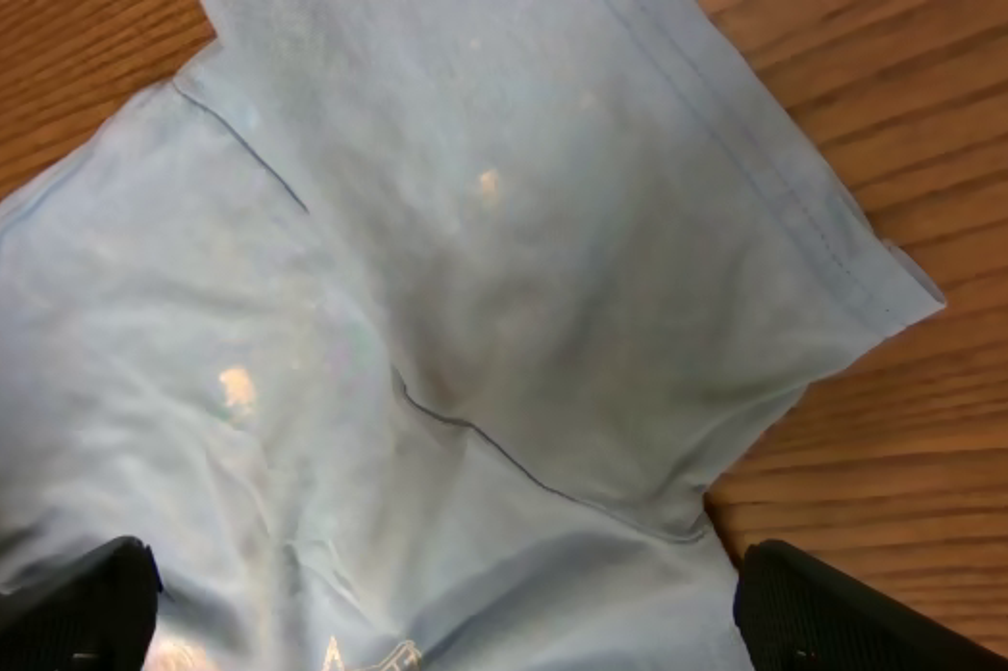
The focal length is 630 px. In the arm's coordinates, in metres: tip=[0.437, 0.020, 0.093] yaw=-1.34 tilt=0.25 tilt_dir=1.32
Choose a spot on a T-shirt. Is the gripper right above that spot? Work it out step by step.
T-shirt: pixel (372, 337)
Spot straight below the gripper: (522, 362)
Offset right in the image: about -0.047 m
Offset up in the image: about 0.004 m
Image right, in the arm's axes = (cos(yaw), sin(yaw)) = (cos(-1.34), sin(-1.34)) = (0.229, -0.973)
Image up, in the arm's axes = (-sin(yaw), cos(yaw)) = (0.973, 0.229)
Move = offset right * image right + offset up * image up = -0.047 * (0.229, -0.973) + 0.004 * (0.973, 0.229) = (-0.007, 0.047) m
Goal = tip + move = (0.437, 0.020) + (-0.007, 0.047) = (0.430, 0.067) m
Distance to move = sqrt((-0.007)^2 + 0.047^2) = 0.048 m
Lined up (within 0.02 m)? 0.048 >= 0.02, so no
